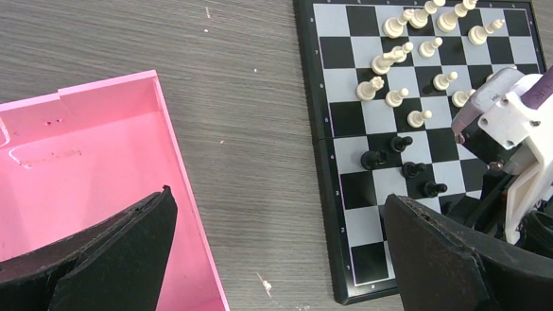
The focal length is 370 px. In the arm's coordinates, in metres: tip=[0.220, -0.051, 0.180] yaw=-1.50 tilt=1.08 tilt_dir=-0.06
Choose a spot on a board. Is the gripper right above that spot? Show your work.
Board: at (340, 33)
Going straight down, the gripper lands at: (234, 216)
Offset right in the image ~ 0.092 m
Offset up in the image ~ 0.169 m
Image right, in the arm's axes = (cos(yaw), sin(yaw)) = (cos(-1.50), sin(-1.50)) = (0.071, -0.997)
Image up, in the arm's axes = (-sin(yaw), cos(yaw)) = (0.997, 0.071)
Move = offset right * image right + offset up * image up = 0.092 * (0.071, -0.997) + 0.169 * (0.997, 0.071) = (0.175, -0.080) m
New position = tip + move = (0.220, -0.051) + (0.175, -0.080) = (0.395, -0.131) m
Length of the move = sqrt(0.175**2 + (-0.080)**2) = 0.192 m
Lined up (within 0.02 m)? 0.192 >= 0.02, so no
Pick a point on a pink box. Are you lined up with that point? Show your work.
Pink box: at (76, 153)
Going straight down, the gripper lands at: (234, 216)
Offset right in the image ~ -0.123 m
Offset up in the image ~ 0.047 m
Image right, in the arm's axes = (cos(yaw), sin(yaw)) = (cos(-1.50), sin(-1.50)) = (0.071, -0.997)
Image up, in the arm's axes = (-sin(yaw), cos(yaw)) = (0.997, 0.071)
Move = offset right * image right + offset up * image up = -0.123 * (0.071, -0.997) + 0.047 * (0.997, 0.071) = (0.038, 0.126) m
New position = tip + move = (0.220, -0.051) + (0.038, 0.126) = (0.258, 0.075) m
Length of the move = sqrt(0.038**2 + 0.126**2) = 0.132 m
Lined up (within 0.02 m)? 0.132 >= 0.02, so no
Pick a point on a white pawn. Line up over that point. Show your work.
White pawn: at (420, 16)
Going straight down, the gripper lands at: (234, 216)
Offset right in the image ~ 0.172 m
Offset up in the image ~ 0.194 m
Image right, in the arm's axes = (cos(yaw), sin(yaw)) = (cos(-1.50), sin(-1.50)) = (0.071, -0.997)
Image up, in the arm's axes = (-sin(yaw), cos(yaw)) = (0.997, 0.071)
Move = offset right * image right + offset up * image up = 0.172 * (0.071, -0.997) + 0.194 * (0.997, 0.071) = (0.206, -0.158) m
New position = tip + move = (0.220, -0.051) + (0.206, -0.158) = (0.426, -0.209) m
Length of the move = sqrt(0.206**2 + (-0.158)**2) = 0.260 m
Already lined up (within 0.02 m)? 0.260 >= 0.02, so no
